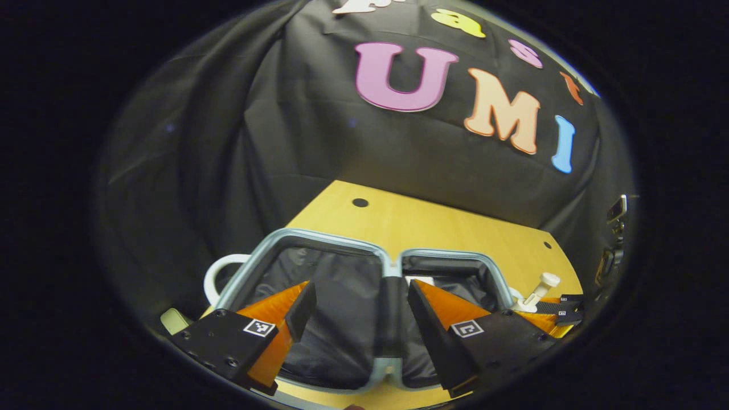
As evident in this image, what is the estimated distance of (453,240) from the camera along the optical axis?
1.541ft

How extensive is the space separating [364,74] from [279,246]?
0.574 metres

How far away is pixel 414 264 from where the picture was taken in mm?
322

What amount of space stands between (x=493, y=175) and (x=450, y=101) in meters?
0.324

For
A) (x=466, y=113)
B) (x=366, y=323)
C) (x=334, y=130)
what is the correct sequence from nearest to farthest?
(x=366, y=323)
(x=466, y=113)
(x=334, y=130)

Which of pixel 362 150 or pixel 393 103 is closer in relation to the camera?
pixel 393 103

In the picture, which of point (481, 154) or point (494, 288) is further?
point (481, 154)

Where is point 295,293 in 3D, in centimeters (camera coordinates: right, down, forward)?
(-4.8, 6.8, 10.9)

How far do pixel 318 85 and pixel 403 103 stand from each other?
0.283 m

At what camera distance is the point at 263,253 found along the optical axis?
0.259m

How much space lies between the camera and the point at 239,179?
21.88 inches

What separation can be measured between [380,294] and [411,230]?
0.278m

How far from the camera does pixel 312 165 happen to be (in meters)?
0.639

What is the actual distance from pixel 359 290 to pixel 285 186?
1.915 feet

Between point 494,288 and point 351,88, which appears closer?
point 494,288

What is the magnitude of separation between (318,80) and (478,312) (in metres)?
0.689

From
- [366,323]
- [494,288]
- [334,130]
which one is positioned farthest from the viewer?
[334,130]

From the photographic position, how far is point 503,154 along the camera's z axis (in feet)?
1.524

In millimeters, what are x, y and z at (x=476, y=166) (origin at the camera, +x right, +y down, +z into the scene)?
(383, -163, 519)

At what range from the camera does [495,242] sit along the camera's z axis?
0.475 meters

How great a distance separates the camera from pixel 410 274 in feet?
1.076

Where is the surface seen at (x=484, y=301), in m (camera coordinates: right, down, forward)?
(0.244, 0.212, 0.260)

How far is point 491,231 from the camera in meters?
0.529
